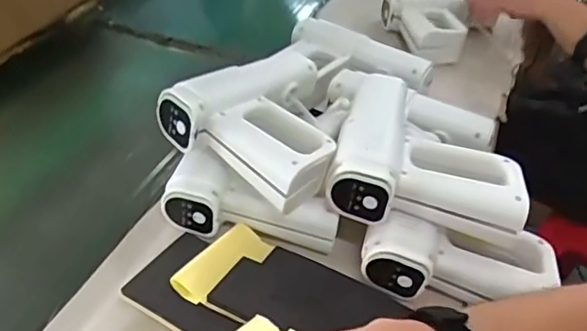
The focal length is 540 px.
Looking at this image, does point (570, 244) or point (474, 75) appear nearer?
point (474, 75)

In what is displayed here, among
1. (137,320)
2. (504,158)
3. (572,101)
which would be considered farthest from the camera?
(572,101)

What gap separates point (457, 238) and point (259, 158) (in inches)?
8.24

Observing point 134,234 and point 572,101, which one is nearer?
point 134,234

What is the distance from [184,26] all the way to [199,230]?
34.11 inches

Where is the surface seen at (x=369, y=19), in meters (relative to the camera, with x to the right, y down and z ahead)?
(0.140, -0.267, 0.987)

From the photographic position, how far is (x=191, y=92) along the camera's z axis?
1.756 ft

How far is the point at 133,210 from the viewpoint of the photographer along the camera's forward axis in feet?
3.030

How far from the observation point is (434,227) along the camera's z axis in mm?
525

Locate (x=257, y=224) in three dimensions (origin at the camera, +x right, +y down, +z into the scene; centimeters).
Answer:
(-3.7, 6.0, 55.6)

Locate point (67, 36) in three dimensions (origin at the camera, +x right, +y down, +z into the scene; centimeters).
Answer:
(-37.1, -21.2, 88.4)

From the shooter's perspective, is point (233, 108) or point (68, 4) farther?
point (68, 4)

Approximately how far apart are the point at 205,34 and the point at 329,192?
0.928 metres

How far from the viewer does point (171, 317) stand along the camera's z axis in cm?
48.3

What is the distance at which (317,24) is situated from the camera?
0.804 meters

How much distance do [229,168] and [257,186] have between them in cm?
4.4

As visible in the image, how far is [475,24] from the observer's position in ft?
3.047

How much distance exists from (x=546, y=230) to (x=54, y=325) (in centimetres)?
91.5

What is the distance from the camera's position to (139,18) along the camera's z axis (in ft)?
4.234

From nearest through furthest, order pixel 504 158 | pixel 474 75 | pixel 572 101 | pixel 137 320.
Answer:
pixel 137 320 → pixel 504 158 → pixel 474 75 → pixel 572 101

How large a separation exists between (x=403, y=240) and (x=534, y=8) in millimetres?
520

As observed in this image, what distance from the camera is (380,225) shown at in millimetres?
516

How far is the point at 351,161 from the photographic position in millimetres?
498
